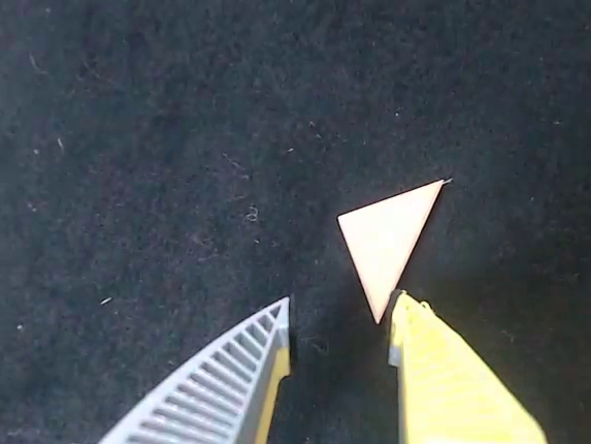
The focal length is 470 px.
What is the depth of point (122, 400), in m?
0.15
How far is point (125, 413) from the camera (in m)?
0.15
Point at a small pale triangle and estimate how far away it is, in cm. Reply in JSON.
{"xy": [387, 239], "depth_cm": 15.4}
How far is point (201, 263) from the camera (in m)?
0.15
